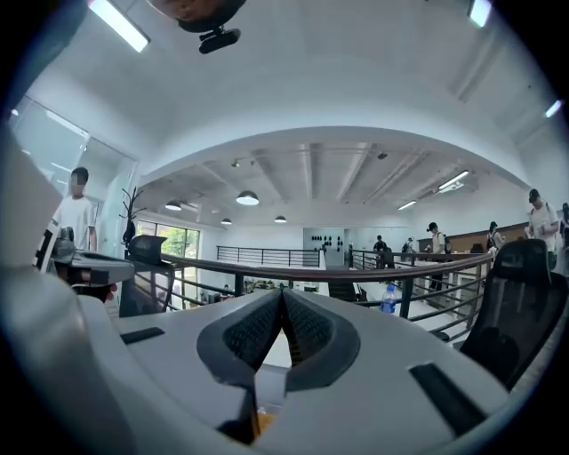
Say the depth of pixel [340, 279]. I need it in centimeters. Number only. 82.8
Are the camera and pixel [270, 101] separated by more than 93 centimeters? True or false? True
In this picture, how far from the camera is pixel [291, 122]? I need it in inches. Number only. 41.6
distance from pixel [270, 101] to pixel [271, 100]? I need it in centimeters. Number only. 2.0
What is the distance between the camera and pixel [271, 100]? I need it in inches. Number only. 46.6
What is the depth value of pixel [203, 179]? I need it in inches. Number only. 177.9
